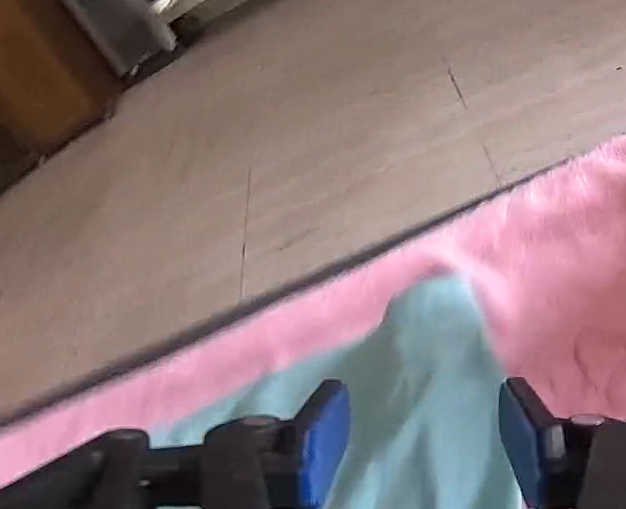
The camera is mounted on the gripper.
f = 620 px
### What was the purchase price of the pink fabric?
The price of the pink fabric cannot be determined from the photo.

### Find the depth of the surface at (407,53). (in meters)
1.29

### For the log: distance between the surface at (58,258) and the teal cloth at (440,330) (meters)?
1.49

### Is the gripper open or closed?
The gripper is open.

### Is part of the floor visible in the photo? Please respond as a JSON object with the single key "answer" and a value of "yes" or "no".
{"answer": "yes"}

### Has the teal cloth at (440,330) got more than 0.18 meters of space between it and the camera?
yep

### Looking from the camera, how much further away is the surface at (58,258) than the surface at (241,195) (meters)?
0.32

